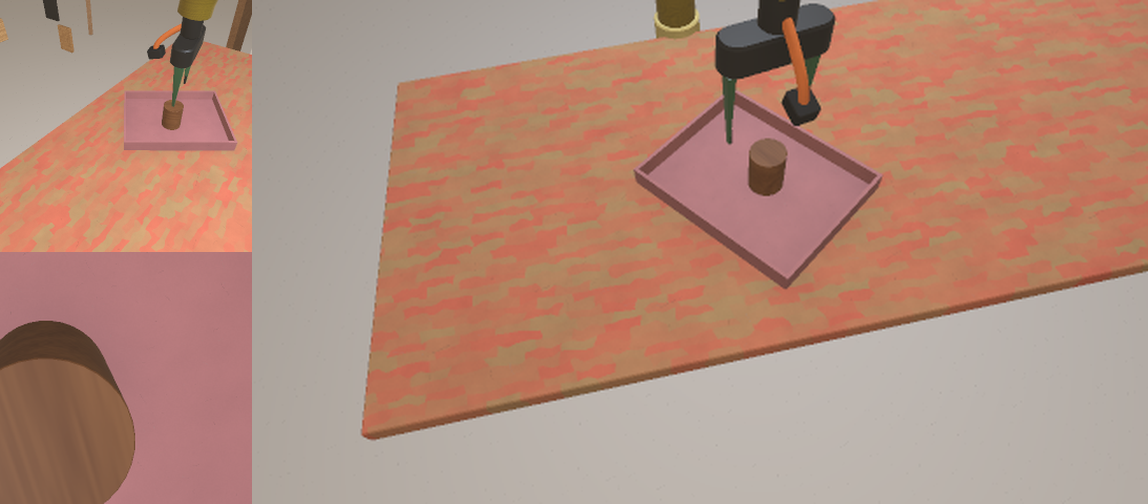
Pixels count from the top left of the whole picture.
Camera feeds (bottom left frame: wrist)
<question>Which sits further from the lens, the tray near (172,321) or the cylinder near (45,426)?</question>
<answer>the tray</answer>
<question>Work out how far the surface at (245,328) is from the camera's viewpoint.</question>
<answer>222 mm</answer>
<question>Distance of the surface at (157,275) relative to the cylinder near (45,426)?</question>
<answer>95 mm</answer>
